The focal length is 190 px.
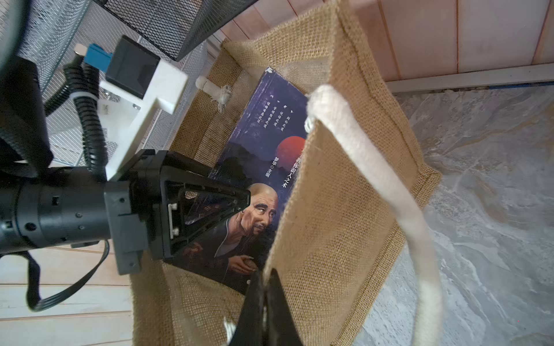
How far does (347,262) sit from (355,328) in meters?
0.123

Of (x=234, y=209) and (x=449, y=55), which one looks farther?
(x=449, y=55)

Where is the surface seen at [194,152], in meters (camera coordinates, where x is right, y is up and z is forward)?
(-0.086, 0.020, 0.233)

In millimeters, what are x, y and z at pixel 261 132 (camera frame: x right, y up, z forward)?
(-5, 32, 176)

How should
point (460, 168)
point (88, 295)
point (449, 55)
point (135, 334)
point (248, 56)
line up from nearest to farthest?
point (135, 334), point (248, 56), point (460, 168), point (449, 55), point (88, 295)

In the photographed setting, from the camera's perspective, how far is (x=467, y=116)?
0.773 feet

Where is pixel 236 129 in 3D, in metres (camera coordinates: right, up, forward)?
(-0.027, 0.035, 0.172)

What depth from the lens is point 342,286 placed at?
17.6 cm

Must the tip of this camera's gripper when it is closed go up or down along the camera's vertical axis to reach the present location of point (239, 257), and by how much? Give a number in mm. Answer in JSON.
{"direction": "down", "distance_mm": 26}

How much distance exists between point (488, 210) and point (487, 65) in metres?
0.177

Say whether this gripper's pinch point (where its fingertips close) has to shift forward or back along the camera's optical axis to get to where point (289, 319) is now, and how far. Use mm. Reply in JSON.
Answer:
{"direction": "back", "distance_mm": 31}

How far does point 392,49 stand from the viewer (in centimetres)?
29.1

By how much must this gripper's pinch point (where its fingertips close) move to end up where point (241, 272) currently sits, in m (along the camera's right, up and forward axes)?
(-0.024, -0.040, 0.090)

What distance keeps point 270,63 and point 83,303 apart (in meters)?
0.618

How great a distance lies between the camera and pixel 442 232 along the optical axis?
21.7 centimetres

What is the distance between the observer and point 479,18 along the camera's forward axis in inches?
8.50

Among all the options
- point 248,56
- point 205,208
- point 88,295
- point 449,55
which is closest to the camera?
point 205,208

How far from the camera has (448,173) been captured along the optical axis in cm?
23.0

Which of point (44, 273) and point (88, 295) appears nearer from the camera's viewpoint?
point (44, 273)

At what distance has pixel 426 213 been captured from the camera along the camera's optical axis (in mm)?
232

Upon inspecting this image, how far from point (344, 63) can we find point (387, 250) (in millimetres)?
224

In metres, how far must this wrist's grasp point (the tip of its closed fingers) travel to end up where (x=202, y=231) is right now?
0.083

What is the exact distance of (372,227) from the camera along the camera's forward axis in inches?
7.04

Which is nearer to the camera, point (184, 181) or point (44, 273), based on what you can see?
point (184, 181)

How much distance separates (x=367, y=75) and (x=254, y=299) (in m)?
0.132

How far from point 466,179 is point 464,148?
36 millimetres

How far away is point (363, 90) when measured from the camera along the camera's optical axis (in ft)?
0.416
